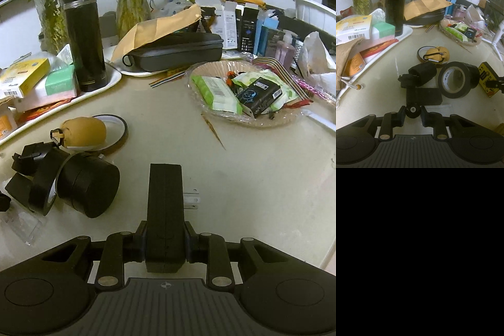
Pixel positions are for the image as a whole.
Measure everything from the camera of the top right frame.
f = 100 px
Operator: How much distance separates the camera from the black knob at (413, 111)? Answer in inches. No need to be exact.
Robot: 5
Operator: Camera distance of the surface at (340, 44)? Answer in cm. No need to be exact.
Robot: 16
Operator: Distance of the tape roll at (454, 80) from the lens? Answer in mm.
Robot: 210
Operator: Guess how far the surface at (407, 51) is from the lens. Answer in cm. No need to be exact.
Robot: 27
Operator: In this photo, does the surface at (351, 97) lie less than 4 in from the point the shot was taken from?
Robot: no
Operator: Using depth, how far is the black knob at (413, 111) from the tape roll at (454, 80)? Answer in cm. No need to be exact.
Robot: 12
